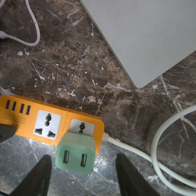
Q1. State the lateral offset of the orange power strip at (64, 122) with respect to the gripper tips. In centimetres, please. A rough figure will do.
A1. Left by 3 cm

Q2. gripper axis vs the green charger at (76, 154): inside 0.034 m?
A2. Yes

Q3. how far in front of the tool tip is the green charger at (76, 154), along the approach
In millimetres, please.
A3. Approx. 14 mm

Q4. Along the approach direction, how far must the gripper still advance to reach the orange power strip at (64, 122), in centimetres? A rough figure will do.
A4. Approx. 6 cm

